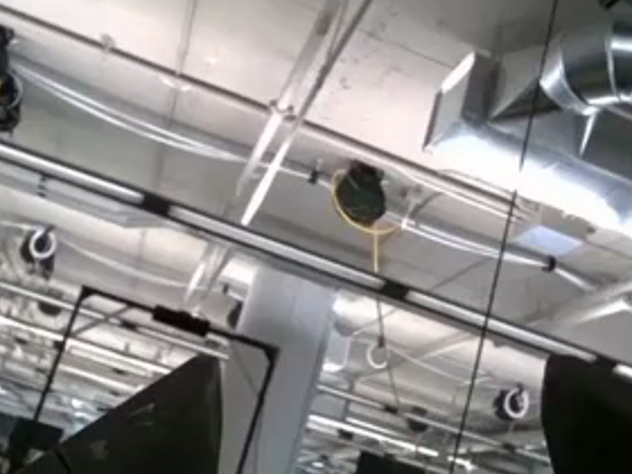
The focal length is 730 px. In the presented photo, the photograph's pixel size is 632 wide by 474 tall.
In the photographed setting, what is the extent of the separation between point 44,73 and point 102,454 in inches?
142.62

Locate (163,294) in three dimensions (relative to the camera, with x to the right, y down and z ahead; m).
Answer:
(-1.078, 0.410, 5.157)

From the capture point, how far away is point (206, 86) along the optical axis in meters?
3.083

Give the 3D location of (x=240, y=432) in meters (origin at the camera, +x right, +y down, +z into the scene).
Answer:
(-0.337, 0.869, 3.213)

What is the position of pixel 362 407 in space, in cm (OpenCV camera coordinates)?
(31.9, 118.4, 502.5)

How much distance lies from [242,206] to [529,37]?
1898 mm

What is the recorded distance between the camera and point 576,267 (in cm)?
372.9

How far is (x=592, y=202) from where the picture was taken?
247.7cm

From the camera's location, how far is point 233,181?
3.855m

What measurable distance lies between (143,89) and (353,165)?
3.320ft

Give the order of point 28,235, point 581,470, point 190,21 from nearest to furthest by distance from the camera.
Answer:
point 581,470 < point 190,21 < point 28,235

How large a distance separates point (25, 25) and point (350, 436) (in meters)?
3.287

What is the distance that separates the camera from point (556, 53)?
85.06 inches

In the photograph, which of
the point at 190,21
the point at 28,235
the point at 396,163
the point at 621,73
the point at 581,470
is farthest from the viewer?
the point at 28,235

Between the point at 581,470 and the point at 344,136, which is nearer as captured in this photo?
the point at 581,470

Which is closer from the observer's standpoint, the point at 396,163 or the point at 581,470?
the point at 581,470

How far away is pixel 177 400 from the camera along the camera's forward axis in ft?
0.292

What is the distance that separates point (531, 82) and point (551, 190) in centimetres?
40.4

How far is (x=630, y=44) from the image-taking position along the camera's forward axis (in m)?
2.010

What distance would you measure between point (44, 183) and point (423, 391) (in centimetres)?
284.3

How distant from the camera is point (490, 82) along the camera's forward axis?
2484 mm

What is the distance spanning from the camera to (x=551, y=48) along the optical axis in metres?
2.184
